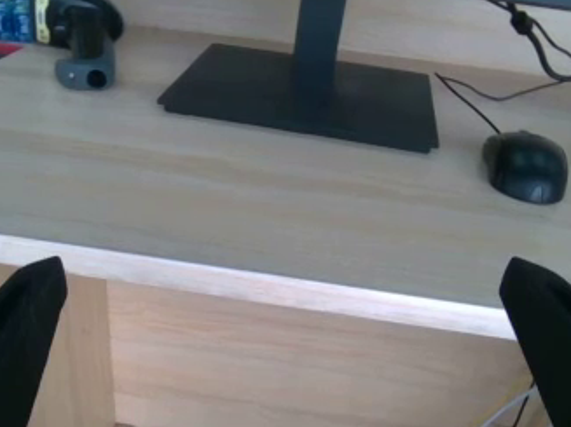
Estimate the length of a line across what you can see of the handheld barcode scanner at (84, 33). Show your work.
Real size: about 8.5 cm
Opposite edges: (35, 33), (121, 33)
Apparent size = 121 - 35 = 86 px
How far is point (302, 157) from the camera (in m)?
0.380
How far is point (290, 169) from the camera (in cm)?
36.1
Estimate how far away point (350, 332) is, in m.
0.838
